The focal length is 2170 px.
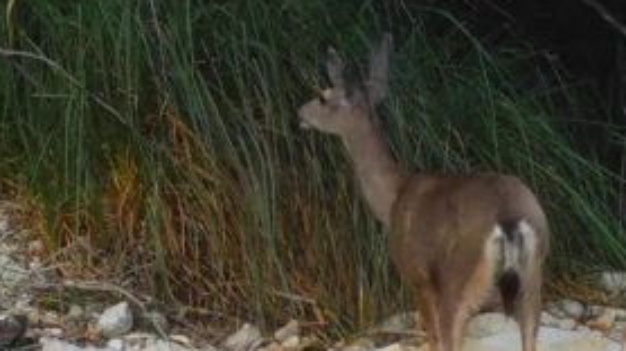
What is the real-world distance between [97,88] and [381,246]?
50.2 inches

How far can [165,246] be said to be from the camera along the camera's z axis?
787 centimetres

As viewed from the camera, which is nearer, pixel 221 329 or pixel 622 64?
pixel 221 329

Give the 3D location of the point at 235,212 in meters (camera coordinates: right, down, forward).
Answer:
(-0.28, 0.13, 7.86)

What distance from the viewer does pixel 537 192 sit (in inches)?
325

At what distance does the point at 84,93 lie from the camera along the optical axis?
319 inches

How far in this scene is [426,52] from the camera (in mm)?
8477

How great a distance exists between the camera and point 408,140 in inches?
320

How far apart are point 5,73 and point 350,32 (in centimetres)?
135

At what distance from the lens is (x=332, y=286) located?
7.83 m

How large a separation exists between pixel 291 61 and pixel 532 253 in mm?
2390

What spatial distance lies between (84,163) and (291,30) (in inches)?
37.6

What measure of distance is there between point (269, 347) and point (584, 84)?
2.30 metres

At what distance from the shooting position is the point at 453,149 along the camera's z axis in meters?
8.27

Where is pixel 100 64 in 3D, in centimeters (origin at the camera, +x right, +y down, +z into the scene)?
(-81, -42, 822)

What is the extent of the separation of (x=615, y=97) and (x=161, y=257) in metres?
2.42

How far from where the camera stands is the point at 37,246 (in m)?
8.14

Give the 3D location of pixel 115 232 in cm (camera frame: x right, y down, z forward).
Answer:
(-73, 21, 799)

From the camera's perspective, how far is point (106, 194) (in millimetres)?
8063
